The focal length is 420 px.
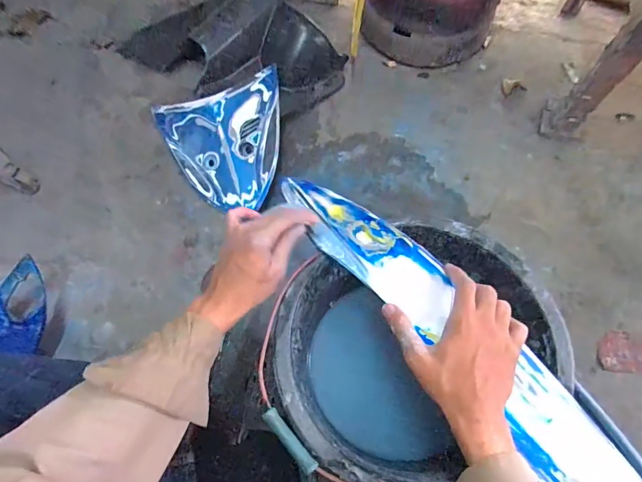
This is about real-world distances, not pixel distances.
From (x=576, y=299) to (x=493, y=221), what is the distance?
20.2 centimetres

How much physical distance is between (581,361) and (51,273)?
0.962 metres

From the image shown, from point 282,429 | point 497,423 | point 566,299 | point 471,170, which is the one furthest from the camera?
point 471,170

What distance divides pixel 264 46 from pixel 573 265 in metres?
0.761

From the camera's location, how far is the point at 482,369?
0.394 meters

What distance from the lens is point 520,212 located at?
0.835 m

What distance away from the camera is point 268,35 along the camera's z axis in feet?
3.078

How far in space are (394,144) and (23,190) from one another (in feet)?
2.473

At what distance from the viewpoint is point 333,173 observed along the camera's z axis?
881 mm

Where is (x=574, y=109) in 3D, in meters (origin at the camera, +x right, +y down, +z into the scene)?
(0.487, -0.249, 0.862)

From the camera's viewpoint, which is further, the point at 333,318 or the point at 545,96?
the point at 545,96

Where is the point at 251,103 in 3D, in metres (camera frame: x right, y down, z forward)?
(-0.141, -0.270, 0.857)

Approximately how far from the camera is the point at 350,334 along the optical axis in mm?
771

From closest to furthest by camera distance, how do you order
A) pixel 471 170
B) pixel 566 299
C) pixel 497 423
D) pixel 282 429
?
pixel 497 423 < pixel 282 429 < pixel 566 299 < pixel 471 170

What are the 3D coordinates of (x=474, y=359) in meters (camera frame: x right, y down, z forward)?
(0.145, 0.113, 0.396)

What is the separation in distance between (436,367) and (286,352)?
165mm

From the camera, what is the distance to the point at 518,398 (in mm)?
424

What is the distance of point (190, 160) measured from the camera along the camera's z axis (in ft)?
2.775

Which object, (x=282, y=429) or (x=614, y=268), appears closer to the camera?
(x=282, y=429)

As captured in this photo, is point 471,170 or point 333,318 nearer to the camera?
point 333,318

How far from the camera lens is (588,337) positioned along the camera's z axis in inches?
29.89

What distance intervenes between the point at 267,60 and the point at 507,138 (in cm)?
53.2

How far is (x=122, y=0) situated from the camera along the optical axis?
1188 mm
